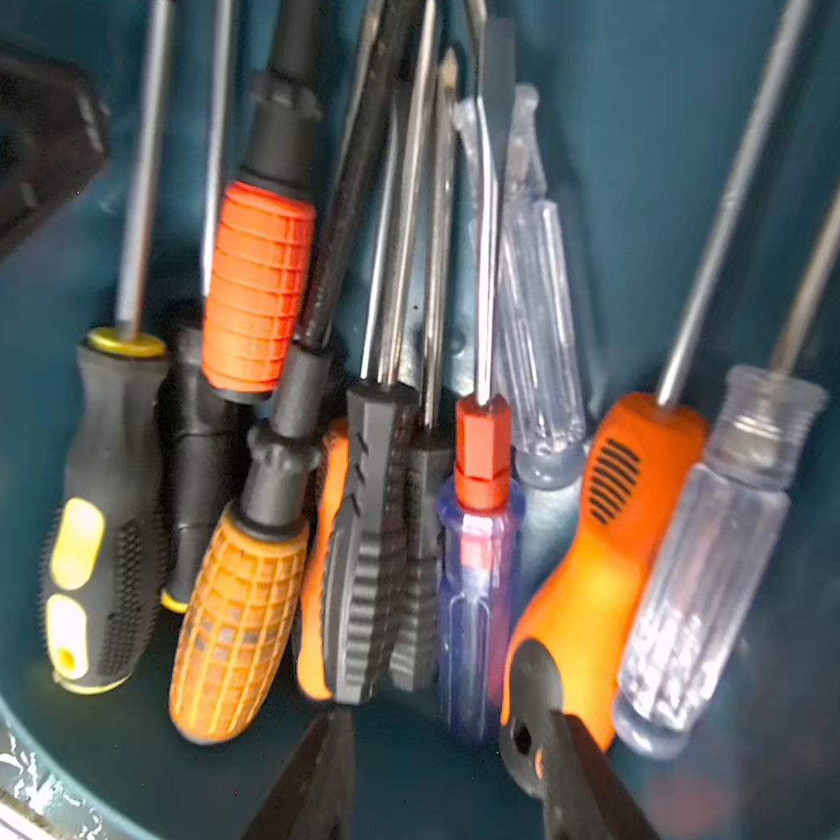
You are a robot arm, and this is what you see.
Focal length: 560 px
Prompt: Splitting the picture with one vertical line so the orange-handled screwdriver at x=605, y=542 and the screwdrivers at x=365, y=483 land on different sides, which side gets the screwdrivers at x=365, y=483: right or left?
Response: left

Prompt: If a sheet slid horizontally across the camera's lens and covered the screwdrivers at x=365, y=483 before the orange-handled screwdriver at x=605, y=542, which side did it come in from, left or right?
Response: left

